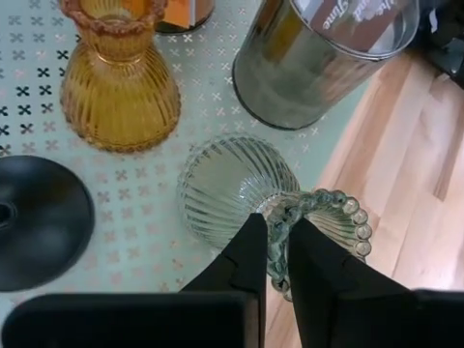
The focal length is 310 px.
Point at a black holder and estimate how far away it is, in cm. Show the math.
Pixel: (15, 222)
Opposite edges: (15, 156), (15, 290)
Apparent span = 290 − 156 = 134 px
Real span ≈ 6.8 cm
Distance = focal length × real span / apparent span = 310 × 6.8 / 134 = 15.7 cm
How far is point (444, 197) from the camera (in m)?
0.46
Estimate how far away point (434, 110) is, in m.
0.50
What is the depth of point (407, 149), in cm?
46.2
